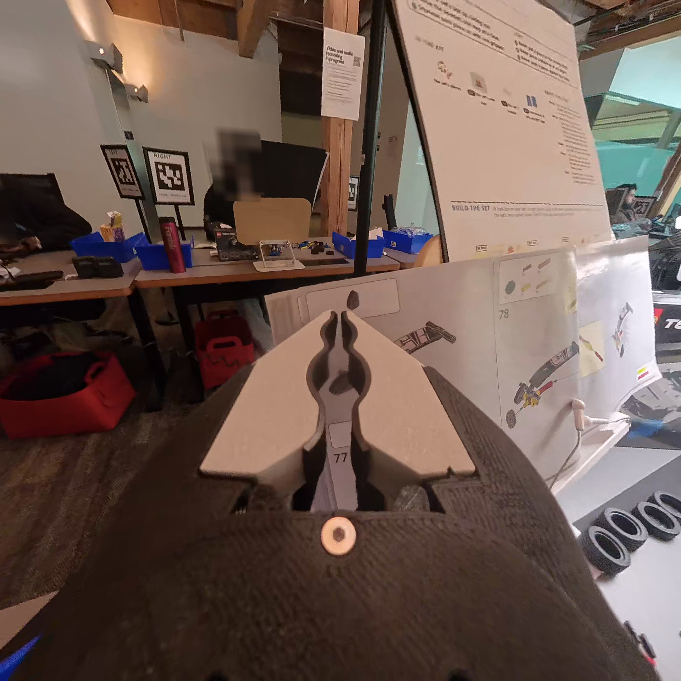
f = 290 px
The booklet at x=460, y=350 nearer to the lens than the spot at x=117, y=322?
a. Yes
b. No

a. Yes

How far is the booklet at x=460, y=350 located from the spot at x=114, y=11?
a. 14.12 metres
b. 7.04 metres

b. 7.04 metres

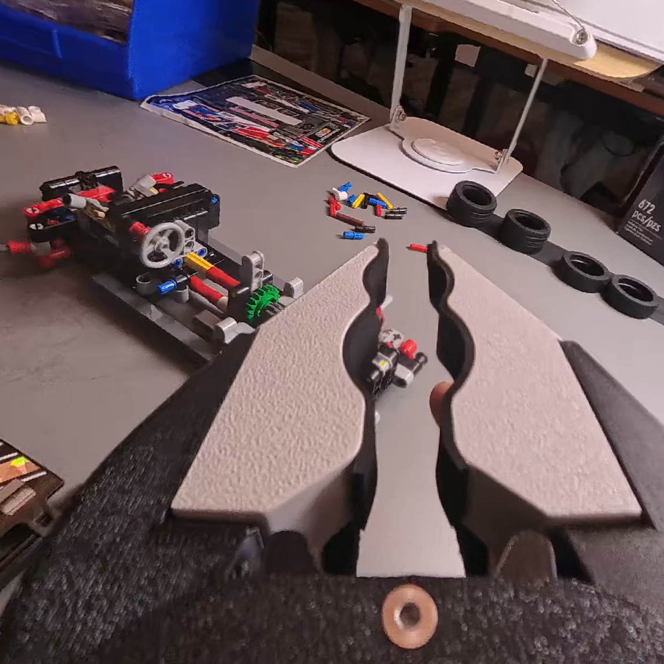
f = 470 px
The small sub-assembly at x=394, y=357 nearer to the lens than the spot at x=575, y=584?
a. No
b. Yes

a. No

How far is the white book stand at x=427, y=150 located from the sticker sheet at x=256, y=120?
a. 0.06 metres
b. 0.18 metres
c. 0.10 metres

b. 0.18 metres

